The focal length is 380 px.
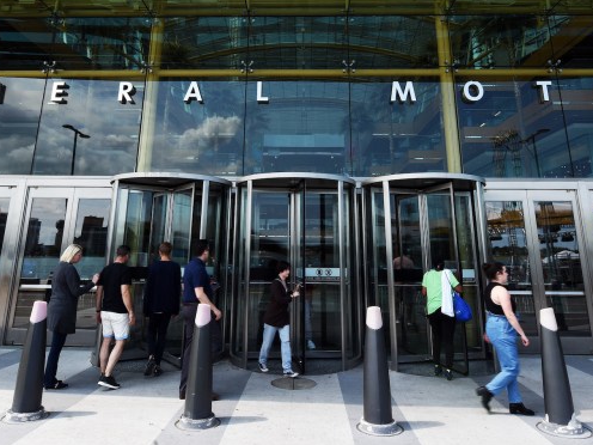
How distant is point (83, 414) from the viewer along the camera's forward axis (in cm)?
392

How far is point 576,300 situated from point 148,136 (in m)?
9.03

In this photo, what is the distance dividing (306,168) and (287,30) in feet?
11.7

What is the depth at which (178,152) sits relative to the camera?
328 inches

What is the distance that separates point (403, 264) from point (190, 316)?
3.62m

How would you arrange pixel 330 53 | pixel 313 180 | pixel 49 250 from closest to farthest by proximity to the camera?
pixel 313 180 < pixel 49 250 < pixel 330 53

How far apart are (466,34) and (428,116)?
7.72ft

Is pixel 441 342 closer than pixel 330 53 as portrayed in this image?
Yes

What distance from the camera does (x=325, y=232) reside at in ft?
21.6

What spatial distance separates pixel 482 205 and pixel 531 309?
2398mm

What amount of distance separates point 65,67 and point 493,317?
1001cm

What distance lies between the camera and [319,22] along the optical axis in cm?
905

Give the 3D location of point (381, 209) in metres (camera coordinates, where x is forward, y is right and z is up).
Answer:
(6.36, 1.47, 0.21)

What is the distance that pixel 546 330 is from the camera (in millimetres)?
3344

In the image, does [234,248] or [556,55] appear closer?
[234,248]

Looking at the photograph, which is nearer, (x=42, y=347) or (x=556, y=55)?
(x=42, y=347)

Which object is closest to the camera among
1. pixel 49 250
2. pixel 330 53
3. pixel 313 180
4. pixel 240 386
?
pixel 240 386

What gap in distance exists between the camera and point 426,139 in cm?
811

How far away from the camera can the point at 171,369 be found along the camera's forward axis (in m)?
5.65

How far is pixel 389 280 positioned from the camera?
18.6 ft

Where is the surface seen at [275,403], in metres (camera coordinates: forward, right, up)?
(4.22, -0.21, -1.99)

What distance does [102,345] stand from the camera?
516 cm

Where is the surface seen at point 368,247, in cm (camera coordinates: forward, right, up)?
(625, 122, -40)
